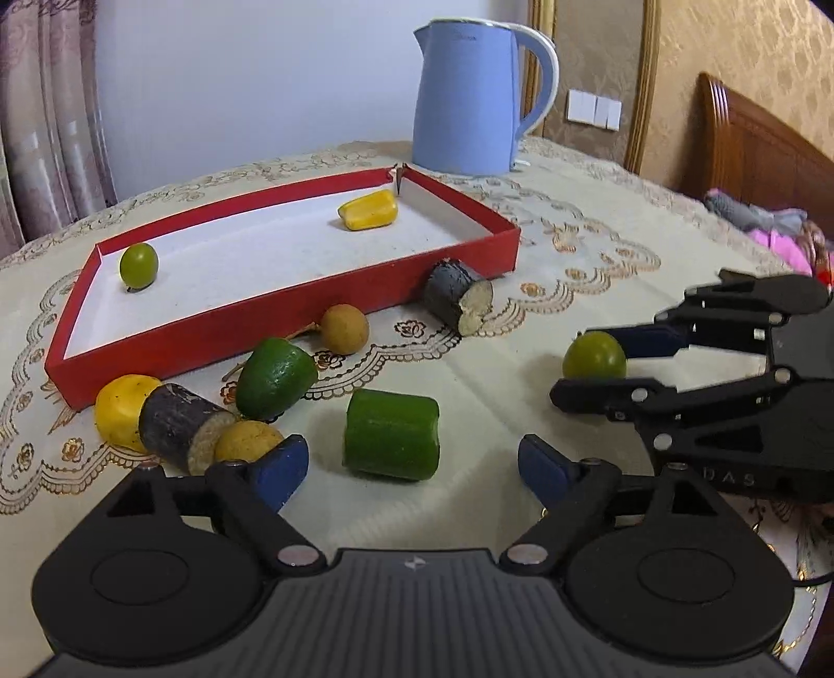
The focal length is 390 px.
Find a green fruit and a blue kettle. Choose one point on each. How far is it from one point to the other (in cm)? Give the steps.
Green fruit: pixel (279, 373), depth ≈ 16.5 cm
Blue kettle: pixel (470, 130), depth ≈ 46.3 cm
Offset across the image ≈ 33.0 cm
Depth offset = 46.3 - 16.5 = 29.8 cm
Straight-line distance = √(offset across the image² + depth offset²) = √(33.0² + 29.8²) = 44.5 cm
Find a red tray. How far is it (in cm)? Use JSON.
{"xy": [250, 267], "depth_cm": 27.5}
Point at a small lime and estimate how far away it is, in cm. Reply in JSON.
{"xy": [140, 262], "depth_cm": 23.6}
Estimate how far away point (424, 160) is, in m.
0.507
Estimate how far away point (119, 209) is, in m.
0.406
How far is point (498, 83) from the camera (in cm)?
42.8
